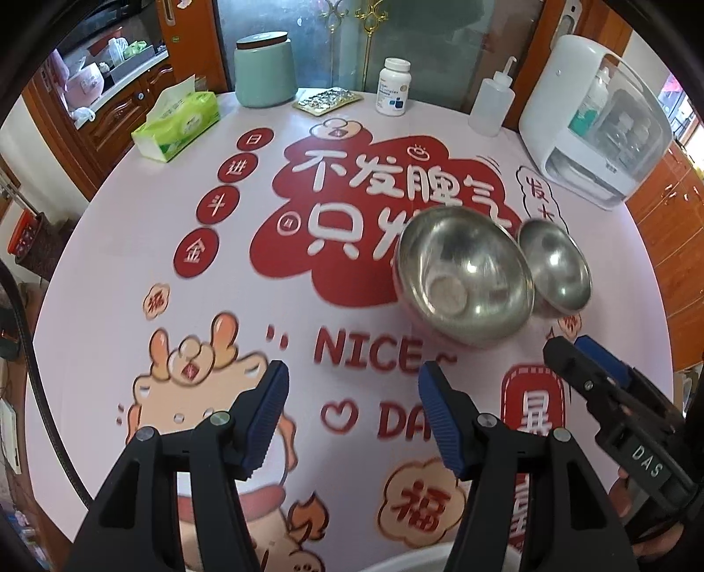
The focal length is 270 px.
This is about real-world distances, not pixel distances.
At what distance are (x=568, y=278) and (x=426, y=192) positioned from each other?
198 millimetres

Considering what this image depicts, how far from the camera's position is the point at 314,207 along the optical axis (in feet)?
0.929

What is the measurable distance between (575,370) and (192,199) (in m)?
0.403

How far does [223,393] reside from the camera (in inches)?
8.02

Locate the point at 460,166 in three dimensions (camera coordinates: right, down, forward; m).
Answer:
(0.158, -0.189, 0.333)

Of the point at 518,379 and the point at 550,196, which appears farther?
the point at 550,196

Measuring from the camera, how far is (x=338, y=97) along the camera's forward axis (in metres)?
0.381

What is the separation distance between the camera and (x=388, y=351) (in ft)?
0.746

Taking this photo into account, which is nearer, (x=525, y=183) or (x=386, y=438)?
(x=386, y=438)

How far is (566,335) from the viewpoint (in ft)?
0.793

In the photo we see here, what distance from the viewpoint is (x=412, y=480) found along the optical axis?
0.184 meters

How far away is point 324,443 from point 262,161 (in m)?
0.335

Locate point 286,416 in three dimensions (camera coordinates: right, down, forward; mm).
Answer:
(-52, 96, 201)

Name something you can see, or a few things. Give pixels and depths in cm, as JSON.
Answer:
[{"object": "tablecloth", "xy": [132, 247], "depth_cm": 25.4}]

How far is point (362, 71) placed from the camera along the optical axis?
39.3 cm

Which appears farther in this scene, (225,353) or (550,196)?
(550,196)

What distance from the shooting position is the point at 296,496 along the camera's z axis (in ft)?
0.573

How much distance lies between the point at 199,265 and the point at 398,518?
1.003 ft
